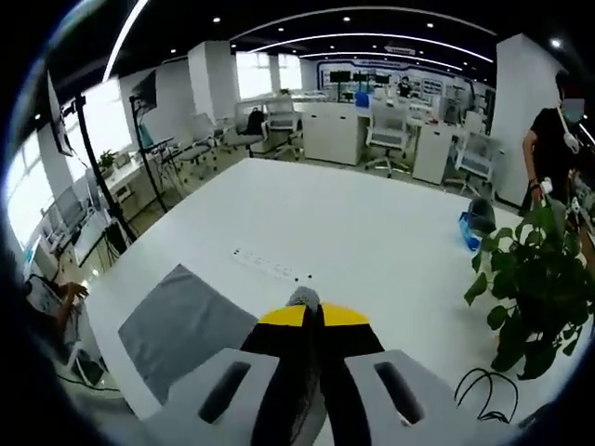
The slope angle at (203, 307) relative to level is 1 deg.
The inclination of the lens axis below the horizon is 41 deg.
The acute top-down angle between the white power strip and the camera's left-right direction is 28 deg.
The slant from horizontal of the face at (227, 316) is 0 deg.
